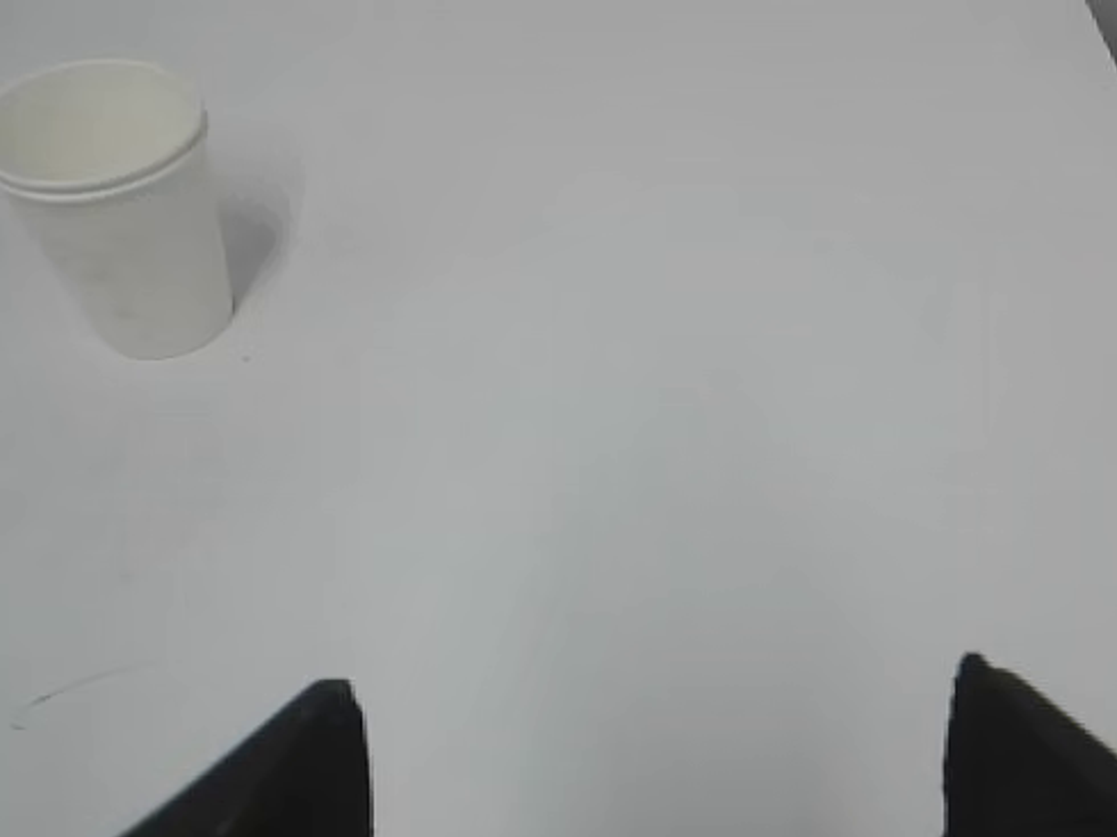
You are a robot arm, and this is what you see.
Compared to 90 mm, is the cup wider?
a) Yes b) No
b) No
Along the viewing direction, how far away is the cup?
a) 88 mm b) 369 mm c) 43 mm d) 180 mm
b) 369 mm
